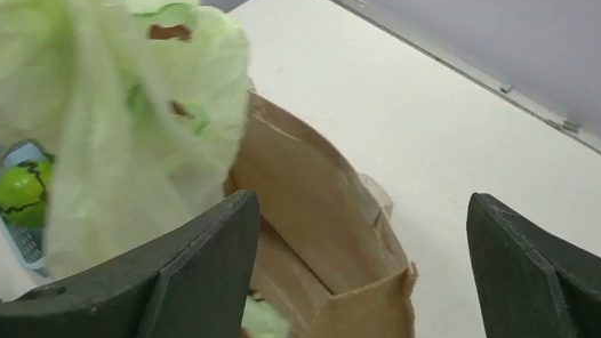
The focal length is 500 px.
By how much, and which way, is the open paper bag at x=325, y=254 off to the side of the gripper in inches? Leave out the unit. Use signs: + is right. -2.0
Can you confirm the plastic bag at x=62, y=58 lies to the right of the end effector? Answer yes or no. no
Does the TCP fall short of the open paper bag at x=325, y=254 after 10 inches along its heading? Answer yes or no. no
